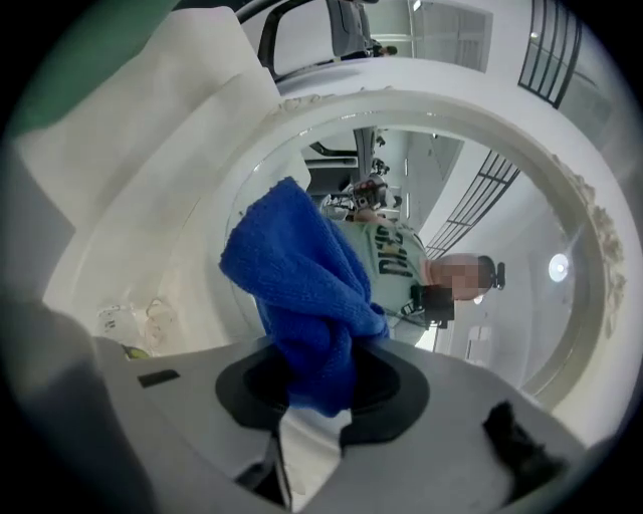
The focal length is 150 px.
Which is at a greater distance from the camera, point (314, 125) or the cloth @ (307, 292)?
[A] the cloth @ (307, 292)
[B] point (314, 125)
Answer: B
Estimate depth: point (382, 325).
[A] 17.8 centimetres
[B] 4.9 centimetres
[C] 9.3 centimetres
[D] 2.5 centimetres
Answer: C
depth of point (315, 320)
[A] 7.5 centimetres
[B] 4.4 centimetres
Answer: A
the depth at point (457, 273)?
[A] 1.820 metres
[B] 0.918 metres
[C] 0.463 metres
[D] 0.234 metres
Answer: C
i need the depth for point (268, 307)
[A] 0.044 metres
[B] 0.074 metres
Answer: B
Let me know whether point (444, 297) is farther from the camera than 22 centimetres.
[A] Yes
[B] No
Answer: A
